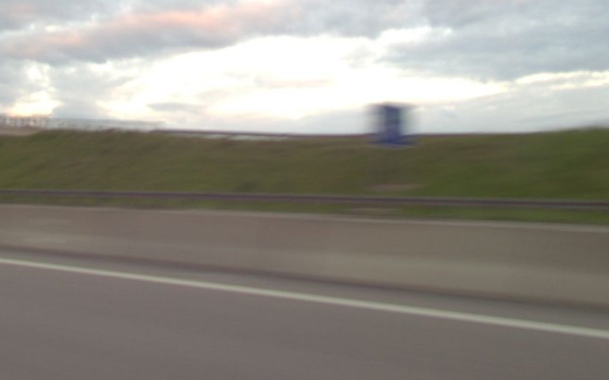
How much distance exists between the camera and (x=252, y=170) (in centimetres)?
4044

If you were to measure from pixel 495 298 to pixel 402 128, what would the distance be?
26.0 metres

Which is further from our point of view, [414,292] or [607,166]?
[607,166]

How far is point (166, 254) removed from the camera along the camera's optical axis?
11.8 meters

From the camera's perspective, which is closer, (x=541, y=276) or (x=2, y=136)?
(x=541, y=276)

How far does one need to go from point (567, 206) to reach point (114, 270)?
62.1 feet

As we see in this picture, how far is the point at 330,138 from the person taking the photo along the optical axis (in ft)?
160

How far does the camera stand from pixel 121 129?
5882 centimetres

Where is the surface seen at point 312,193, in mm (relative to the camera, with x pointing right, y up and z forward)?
(265, -168, 36604)

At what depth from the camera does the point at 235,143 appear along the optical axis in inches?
1750

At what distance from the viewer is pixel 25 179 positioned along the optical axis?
164ft

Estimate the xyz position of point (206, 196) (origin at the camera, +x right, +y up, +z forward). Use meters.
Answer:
(-5.08, -0.32, 39.33)

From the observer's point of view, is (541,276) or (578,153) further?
(578,153)

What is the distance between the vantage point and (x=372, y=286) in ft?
32.4

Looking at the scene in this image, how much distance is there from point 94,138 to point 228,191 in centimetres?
1788

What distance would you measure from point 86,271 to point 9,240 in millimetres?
3728

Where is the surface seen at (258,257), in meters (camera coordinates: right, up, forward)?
(-0.68, -0.93, 11.00)

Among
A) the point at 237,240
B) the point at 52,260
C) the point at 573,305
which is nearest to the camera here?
the point at 573,305

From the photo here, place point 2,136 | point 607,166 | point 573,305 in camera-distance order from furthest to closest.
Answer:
point 2,136 → point 607,166 → point 573,305

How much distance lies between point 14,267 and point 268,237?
13.2ft

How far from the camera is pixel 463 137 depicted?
3789 cm

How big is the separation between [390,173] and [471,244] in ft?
88.2

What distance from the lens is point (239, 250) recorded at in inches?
440
